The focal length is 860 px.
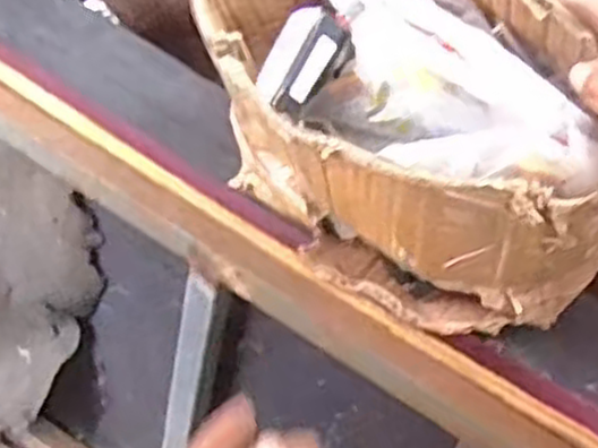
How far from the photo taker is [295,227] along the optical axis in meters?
0.50

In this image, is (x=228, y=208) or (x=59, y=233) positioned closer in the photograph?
(x=228, y=208)

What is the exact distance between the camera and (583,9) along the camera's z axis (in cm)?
41.3

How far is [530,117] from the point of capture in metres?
0.42

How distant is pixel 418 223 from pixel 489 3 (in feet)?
0.48

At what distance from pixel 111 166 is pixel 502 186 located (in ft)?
0.75

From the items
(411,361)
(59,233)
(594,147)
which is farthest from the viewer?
(59,233)

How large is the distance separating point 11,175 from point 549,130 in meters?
0.34

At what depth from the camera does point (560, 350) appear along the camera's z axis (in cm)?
46.1

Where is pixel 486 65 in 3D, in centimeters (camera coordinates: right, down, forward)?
(9.4, -8.0, 42.9)

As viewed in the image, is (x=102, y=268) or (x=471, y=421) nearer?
(x=471, y=421)

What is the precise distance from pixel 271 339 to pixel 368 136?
14.3cm

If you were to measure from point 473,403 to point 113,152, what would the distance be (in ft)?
0.81

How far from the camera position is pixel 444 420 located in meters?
0.43

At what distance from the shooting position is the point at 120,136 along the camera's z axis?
529 millimetres

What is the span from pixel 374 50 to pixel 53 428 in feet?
1.44

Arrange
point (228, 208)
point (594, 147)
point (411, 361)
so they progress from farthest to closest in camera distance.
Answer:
point (228, 208)
point (411, 361)
point (594, 147)

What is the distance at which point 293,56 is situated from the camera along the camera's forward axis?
17.16 inches

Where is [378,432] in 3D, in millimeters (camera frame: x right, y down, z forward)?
(48, 125, 510)

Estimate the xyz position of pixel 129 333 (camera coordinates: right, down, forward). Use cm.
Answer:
(-11.3, 7.4, 60.1)

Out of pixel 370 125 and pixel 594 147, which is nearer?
pixel 594 147

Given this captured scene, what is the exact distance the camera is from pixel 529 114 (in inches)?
16.48

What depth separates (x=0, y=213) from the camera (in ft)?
1.94
